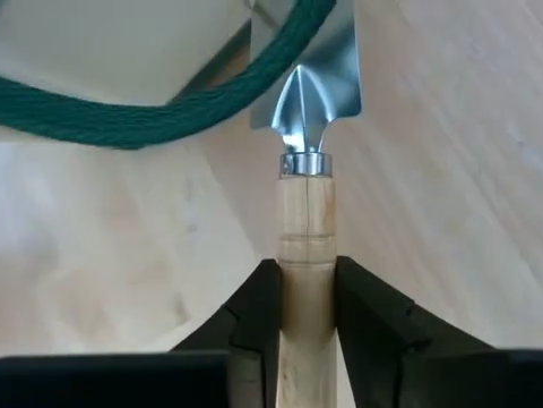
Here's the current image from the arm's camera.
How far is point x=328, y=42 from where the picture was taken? around 100 mm
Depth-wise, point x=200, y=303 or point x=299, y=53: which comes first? point x=299, y=53
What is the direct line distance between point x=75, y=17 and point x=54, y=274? around 146 mm
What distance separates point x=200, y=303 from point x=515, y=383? around 159 mm
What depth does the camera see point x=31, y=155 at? around 214 mm
